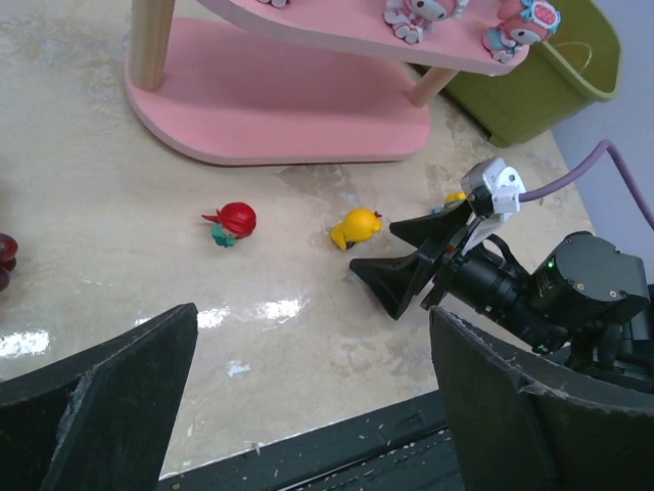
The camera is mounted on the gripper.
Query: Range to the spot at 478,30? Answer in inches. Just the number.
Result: 15.1
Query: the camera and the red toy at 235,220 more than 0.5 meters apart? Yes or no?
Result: no
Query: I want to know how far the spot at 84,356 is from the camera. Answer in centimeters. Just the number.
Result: 9.2
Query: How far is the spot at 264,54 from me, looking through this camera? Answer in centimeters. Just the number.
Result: 46.5
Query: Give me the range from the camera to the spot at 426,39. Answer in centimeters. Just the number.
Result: 33.2
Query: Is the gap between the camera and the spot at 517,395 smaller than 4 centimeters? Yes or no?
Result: no
